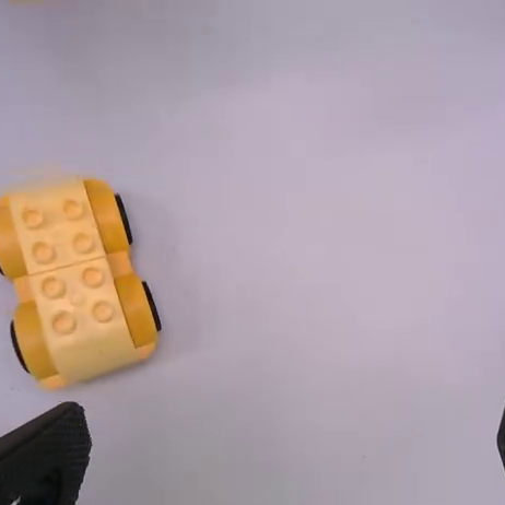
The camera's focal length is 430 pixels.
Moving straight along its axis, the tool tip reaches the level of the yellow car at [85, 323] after 8 cm.
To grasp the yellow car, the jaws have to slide left.
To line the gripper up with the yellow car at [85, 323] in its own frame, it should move 9 cm to the left and 3 cm down.
